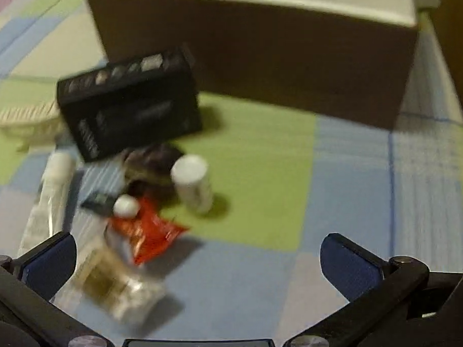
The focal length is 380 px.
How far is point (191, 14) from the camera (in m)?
0.340
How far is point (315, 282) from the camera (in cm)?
25.2
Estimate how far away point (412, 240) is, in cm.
25.8
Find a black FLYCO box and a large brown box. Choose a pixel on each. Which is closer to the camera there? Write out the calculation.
Black FLYCO box: at (138, 102), depth ≈ 33.3 cm
Large brown box: at (299, 20), depth ≈ 29.7 cm
Compare the depths: 29.7 < 33.3
Closer: large brown box
